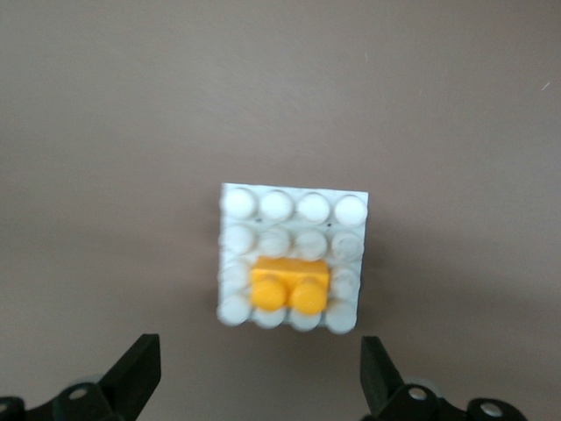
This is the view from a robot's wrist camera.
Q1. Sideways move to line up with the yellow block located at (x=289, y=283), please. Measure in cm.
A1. 1.5 cm to the right

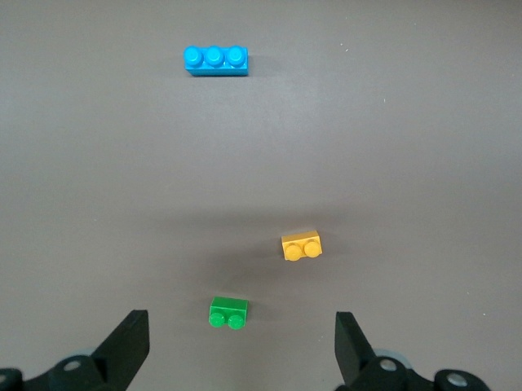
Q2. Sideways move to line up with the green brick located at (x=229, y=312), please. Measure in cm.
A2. 4.8 cm to the left

